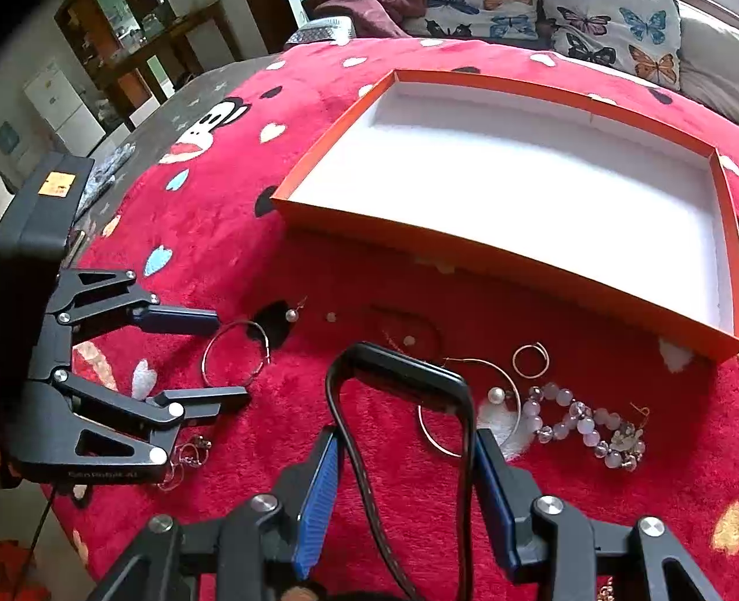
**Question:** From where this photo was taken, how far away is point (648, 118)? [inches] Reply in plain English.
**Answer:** From the viewpoint of this photo, point (648, 118) is 7.5 in away.

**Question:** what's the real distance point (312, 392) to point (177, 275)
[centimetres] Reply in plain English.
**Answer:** The vector from point (312, 392) to point (177, 275) has a length of 16.3 cm.

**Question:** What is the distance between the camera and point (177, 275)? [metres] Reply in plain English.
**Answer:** The estimated depth of point (177, 275) from the camera is 0.258 m.

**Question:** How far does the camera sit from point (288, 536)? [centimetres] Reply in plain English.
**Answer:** From the lens, point (288, 536) is about 6.6 cm away.

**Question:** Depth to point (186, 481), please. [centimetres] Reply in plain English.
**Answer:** In camera coordinates, point (186, 481) has a depth of 16.9 cm.

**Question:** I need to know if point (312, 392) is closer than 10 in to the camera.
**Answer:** Yes

